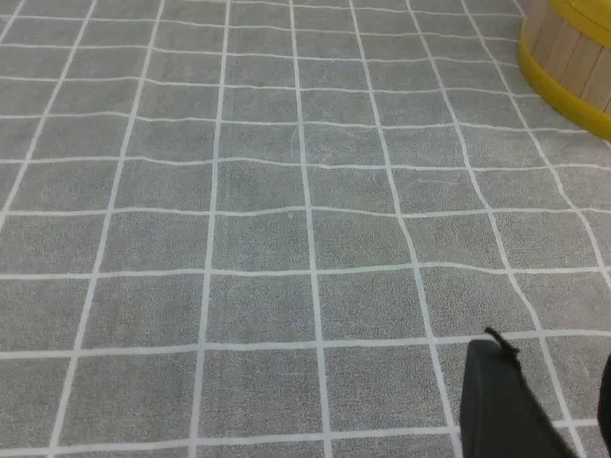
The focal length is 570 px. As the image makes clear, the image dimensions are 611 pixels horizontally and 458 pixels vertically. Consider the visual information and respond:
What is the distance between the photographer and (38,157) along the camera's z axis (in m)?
0.30

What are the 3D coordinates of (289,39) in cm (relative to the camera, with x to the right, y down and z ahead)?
(-1.2, -13.7, 41.8)

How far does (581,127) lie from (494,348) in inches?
12.13

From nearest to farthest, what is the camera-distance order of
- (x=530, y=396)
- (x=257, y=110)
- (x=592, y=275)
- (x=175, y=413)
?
1. (x=530, y=396)
2. (x=175, y=413)
3. (x=592, y=275)
4. (x=257, y=110)

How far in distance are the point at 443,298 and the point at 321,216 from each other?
0.240 ft

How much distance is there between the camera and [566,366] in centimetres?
23.5

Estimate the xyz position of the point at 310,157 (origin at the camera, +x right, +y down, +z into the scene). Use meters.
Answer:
(0.003, -0.040, 0.323)

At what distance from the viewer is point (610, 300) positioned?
0.26 metres

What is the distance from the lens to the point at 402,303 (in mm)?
252

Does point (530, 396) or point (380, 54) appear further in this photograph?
point (380, 54)

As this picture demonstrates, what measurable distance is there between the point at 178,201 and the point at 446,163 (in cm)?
15.1

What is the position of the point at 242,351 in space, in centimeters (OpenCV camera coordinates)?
(-2.5, 4.9, 22.9)

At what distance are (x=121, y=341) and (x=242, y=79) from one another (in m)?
0.20

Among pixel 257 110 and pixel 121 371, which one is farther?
pixel 257 110

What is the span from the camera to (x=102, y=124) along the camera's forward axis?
327 millimetres

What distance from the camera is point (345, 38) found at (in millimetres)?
427

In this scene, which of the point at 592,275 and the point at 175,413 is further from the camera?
the point at 592,275

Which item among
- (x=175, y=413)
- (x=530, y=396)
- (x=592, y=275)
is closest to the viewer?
(x=530, y=396)

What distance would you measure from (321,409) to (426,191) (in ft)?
0.47

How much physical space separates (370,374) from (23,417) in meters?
0.13

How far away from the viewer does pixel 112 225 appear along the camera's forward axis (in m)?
0.27

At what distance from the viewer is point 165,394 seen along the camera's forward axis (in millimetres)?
214

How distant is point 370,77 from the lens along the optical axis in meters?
0.39
